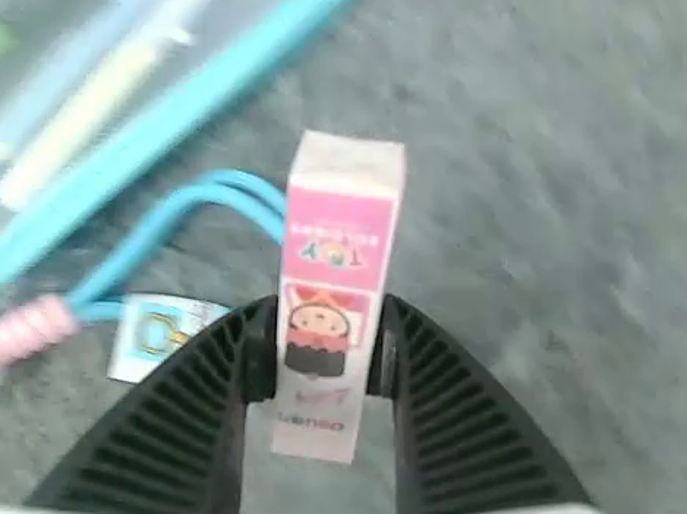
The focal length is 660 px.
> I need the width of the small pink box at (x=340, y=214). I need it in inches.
approx. 0.7in
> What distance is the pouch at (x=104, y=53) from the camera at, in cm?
approx. 22.3cm
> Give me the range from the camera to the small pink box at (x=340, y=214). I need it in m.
approx. 0.102m
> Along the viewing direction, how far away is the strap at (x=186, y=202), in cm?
approx. 21.5cm
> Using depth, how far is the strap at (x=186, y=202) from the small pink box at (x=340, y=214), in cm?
approx. 12.5cm
